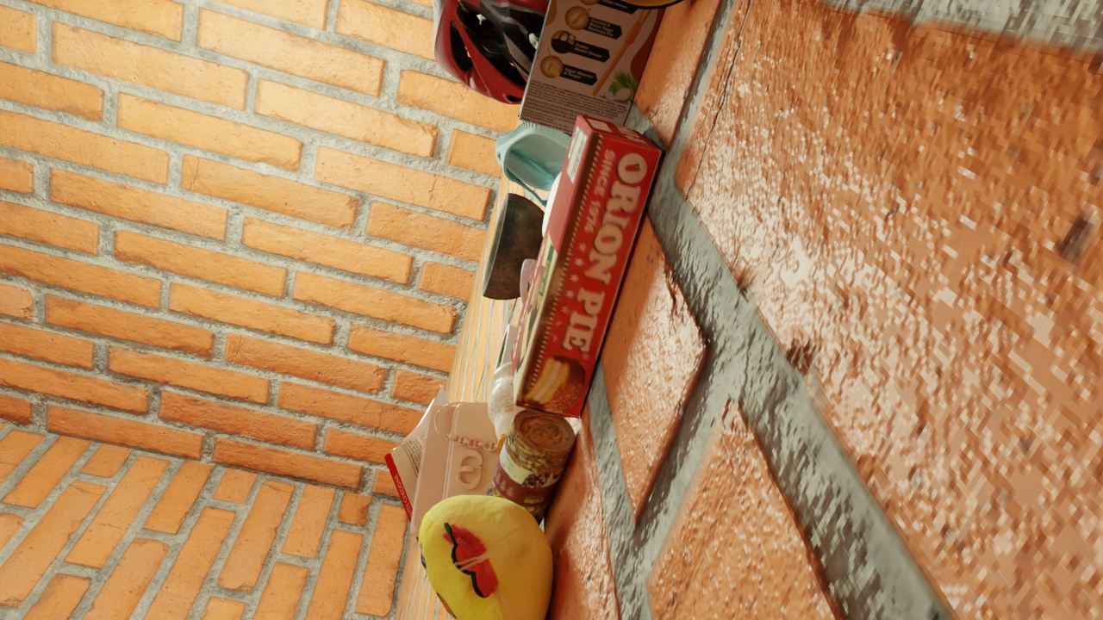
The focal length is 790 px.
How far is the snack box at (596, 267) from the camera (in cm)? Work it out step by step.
Edges: (623, 125), (537, 410)
Real size ~ 25.4 cm
Apparent size = sqrt((623 - 537)**2 + (410 - 125)**2) = 298 px
Distance from the camera = focal length * real size / apparent size = 790 * 25.4 / 298 = 67.3 cm
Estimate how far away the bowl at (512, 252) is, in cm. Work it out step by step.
Edges: (527, 198), (501, 300)
Real size ~ 15.8 cm
Apparent size = sqrt((527 - 501)**2 + (300 - 198)**2) = 105 px
Distance from the camera = focal length * real size / apparent size = 790 * 15.8 / 105 = 118.9 cm
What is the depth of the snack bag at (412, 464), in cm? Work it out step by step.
Edges: (444, 390), (411, 529)
Real size ~ 17.4 cm
Apparent size = sqrt((444 - 411)**2 + (529 - 390)**2) = 143 px
Distance from the camera = focal length * real size / apparent size = 790 * 17.4 / 143 = 96.1 cm
